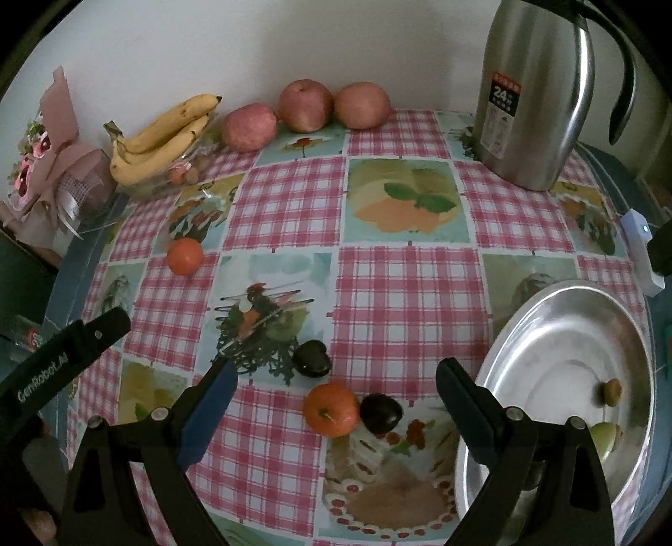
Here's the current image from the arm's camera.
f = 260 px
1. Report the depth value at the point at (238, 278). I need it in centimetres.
22.6
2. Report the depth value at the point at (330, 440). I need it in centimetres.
15.9
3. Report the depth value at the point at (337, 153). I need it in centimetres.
27.1
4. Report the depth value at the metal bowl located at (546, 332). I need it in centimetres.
15.3
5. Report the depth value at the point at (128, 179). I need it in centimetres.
26.4
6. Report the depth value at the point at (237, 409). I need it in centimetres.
17.7
